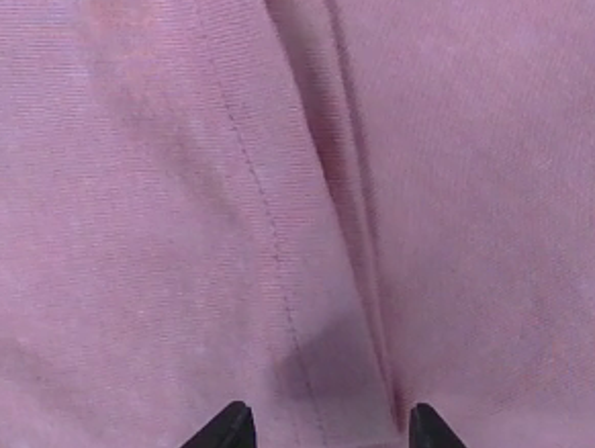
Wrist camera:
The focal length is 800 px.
Question: I need to know which is nearer the camera, pixel 426,131 or pixel 281,410.
a) pixel 281,410
b) pixel 426,131
Answer: b

Question: Is pixel 90,176 less than 380 mm away from where the picture was taken?
a) No
b) Yes
Answer: b

Question: Let me check the distance from pixel 426,131 to pixel 281,410.
a) 67 mm
b) 110 mm
c) 292 mm
d) 179 mm
Answer: a

Question: Tell me how far into the scene pixel 350,168 sits, measured from the camera.
a) 151 mm
b) 32 mm
c) 69 mm
Answer: a

Question: Pixel 430,41 is how far from the camera?
a) 141 mm
b) 67 mm
c) 297 mm
Answer: a

Question: In this picture, how far from the camera is pixel 252,399?
a) 111 mm
b) 172 mm
Answer: b

